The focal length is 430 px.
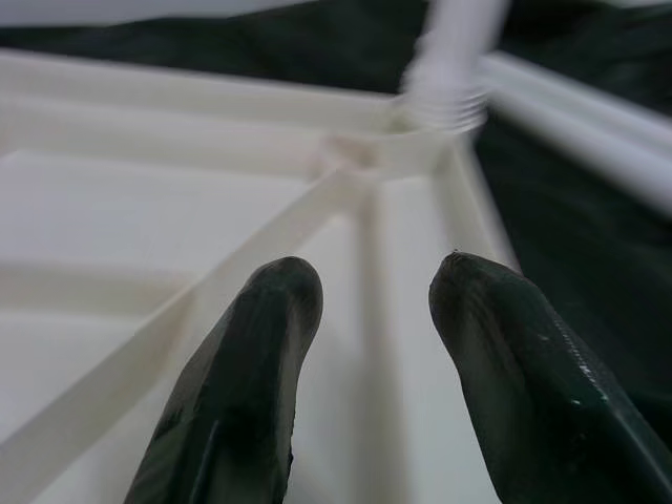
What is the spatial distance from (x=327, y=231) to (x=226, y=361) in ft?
0.557

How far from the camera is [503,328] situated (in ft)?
0.221

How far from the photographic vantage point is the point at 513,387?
6.3 centimetres

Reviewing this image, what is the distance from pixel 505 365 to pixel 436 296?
3.6cm

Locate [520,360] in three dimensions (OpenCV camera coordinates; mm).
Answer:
(26, 16, 62)

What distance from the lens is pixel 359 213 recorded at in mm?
239

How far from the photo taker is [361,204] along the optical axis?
0.241 meters

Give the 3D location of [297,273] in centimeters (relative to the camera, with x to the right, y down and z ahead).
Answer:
(-0.9, 0.4, 8.8)

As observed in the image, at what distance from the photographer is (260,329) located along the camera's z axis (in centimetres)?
6.7

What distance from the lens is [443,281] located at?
97mm

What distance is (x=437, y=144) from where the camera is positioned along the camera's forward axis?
0.247m

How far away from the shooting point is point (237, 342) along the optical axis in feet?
0.211

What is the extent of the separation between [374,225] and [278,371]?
0.169m

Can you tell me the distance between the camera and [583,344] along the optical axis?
0.214 feet

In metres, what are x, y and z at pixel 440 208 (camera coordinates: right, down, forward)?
(0.056, -0.025, 0.240)
